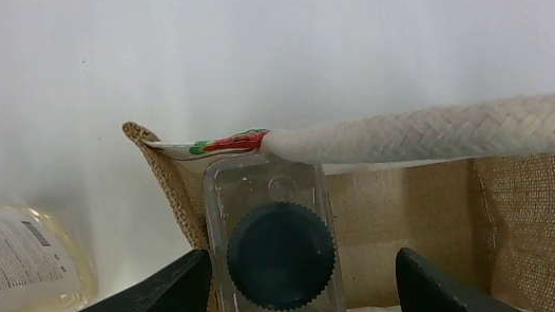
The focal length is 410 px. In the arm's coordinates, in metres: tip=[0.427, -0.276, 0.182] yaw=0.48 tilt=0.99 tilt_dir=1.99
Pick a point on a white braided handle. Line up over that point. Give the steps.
White braided handle: at (450, 131)
Where the gripper would land: (299, 259)
Offset right in the image ≈ 0.021 m
Offset up in the image ≈ 0.024 m
Image right, in the arm's axes = (cos(yaw), sin(yaw)) = (cos(0.48), sin(0.48)) = (0.887, 0.462)
Image up, in the arm's axes = (-sin(yaw), cos(yaw)) = (-0.462, 0.887)
Move = offset right × image right + offset up × image up = 0.021 × (0.887, 0.462) + 0.024 × (-0.462, 0.887) = (0.008, 0.031) m
New position = tip + move = (0.427, -0.276) + (0.008, 0.031) = (0.435, -0.245) m
Distance to move = √(0.008² + 0.031²) = 0.032 m
Lined up to begin with (within 0.02 m)? 0.032 ≥ 0.02, so no
